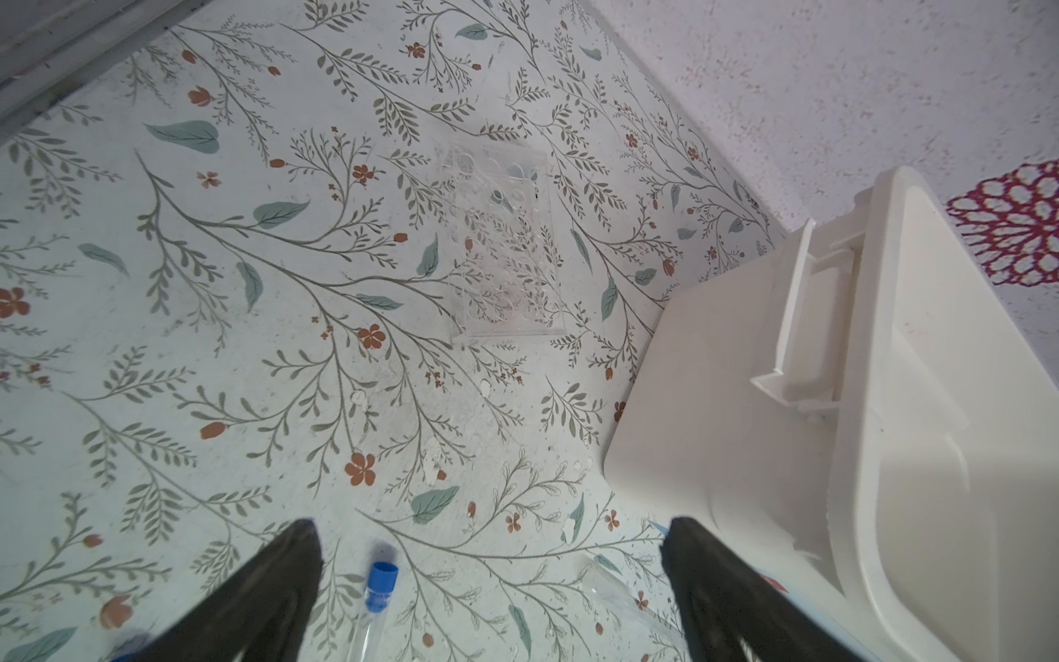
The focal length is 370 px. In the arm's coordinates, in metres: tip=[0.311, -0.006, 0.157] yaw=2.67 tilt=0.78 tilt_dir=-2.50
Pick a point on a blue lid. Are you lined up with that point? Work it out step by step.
Blue lid: at (384, 571)
Spot straight below the gripper: (394, 468)
Error right in the image ≈ -0.005 m
Error up in the image ≈ -0.050 m
Image right, in the arm's axes = (cos(yaw), sin(yaw)) = (cos(2.67), sin(2.67)) = (-0.891, 0.454)
Image up, in the arm's axes = (-sin(yaw), cos(yaw)) = (-0.454, -0.891)
Move = error right * image right + error up * image up = -0.005 * (-0.891, 0.454) + (-0.050) * (-0.454, -0.891) = (0.027, 0.042) m
New position = tip + move = (0.311, -0.006) + (0.027, 0.042) = (0.338, 0.036) m
Distance to move = sqrt(0.027^2 + 0.042^2) = 0.050 m
Lined up (within 0.02 m)? 0.050 >= 0.02, so no
